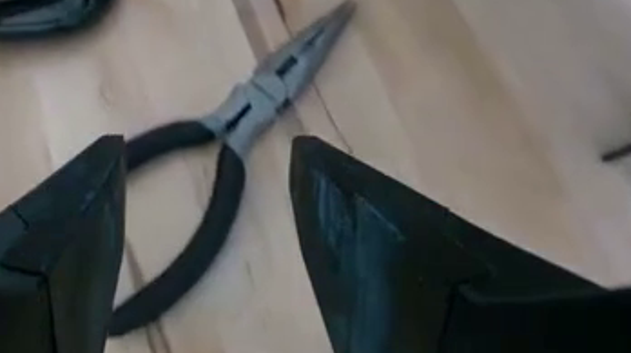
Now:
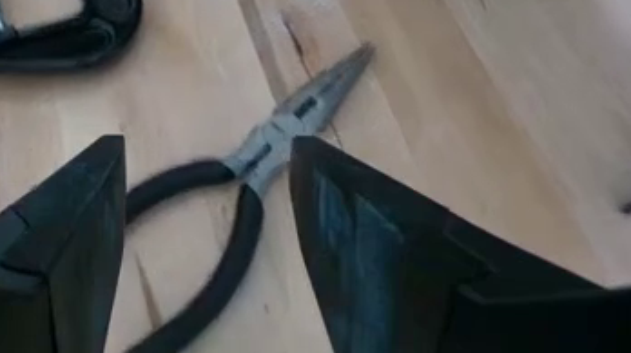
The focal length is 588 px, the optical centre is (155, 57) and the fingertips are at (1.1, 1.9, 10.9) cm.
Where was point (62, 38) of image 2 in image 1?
[37, 3]
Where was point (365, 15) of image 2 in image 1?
out of view
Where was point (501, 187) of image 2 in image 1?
[484, 142]
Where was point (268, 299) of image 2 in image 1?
[250, 257]
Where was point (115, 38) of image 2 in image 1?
[92, 1]
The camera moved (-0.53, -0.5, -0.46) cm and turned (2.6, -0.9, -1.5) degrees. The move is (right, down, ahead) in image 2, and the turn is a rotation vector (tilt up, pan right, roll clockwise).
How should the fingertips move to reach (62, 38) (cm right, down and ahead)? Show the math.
In image 1: (37, 3)
Lens distortion: small
With the camera's turn undone = (37, 3) rotated by (-2.6, 0.9, 1.5) degrees = (48, 27)
Shift in x = 48 − 62 = -14 px
Pixels from centre = 48 − 155 = -107 px
Depth = (focal length × move right − pixels from centre × move ahead) / shift = (588 × (-0.53) − (-107) × (-0.46)) / (-14) = (-311.64 − 49.22) / (-14) = -360.86 / (-14) = 25.8 cm
Right of the camera = (x − centre x) × depth / focal length = (62 − 155) × 25.8 / 588 = -4.1 cm
Down from the camera = (y − centre y) × depth / focal length = (38 − 57) × 25.8 / 588 = -0.8 cm
From the fingertips = (right, down, depth) − fingertips = (-4.1, -0.8, 25.8) − (1.1, 1.9, 10.9) = (-5.2, -2.7, 14.9) cm
Between the fingers? no
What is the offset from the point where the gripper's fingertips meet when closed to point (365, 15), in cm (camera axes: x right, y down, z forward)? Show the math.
In image 1: out of view, so can't triangulate
Depth ≈ 26.0 cm
Right of the camera = (x − centre x) × depth / focal length = (365 − 155) × 26.0 / 588 = 9.3 cm
Down from the camera = (y − centre y) × depth / focal length = (15 − 57) × 26.0 / 588 = -1.9 cm
From the fingertips = (right, down, depth) − fingertips = (9.3, -1.9, 26.0) − (1.1, 1.9, 10.9) = (8.2, -3.8, 15.1) cm
Between the fingers? no
